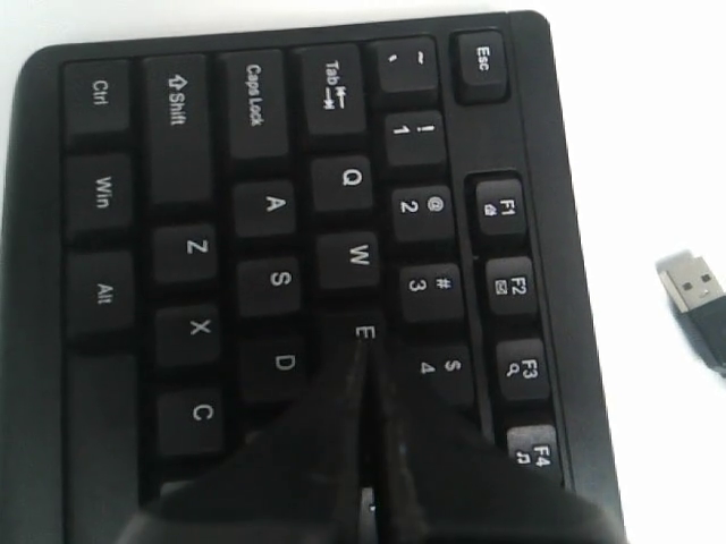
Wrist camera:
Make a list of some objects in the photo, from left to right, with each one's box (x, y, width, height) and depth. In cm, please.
- black keyboard: [0, 12, 621, 532], 13.3 cm
- black USB plug: [657, 252, 69, 124], 15.4 cm

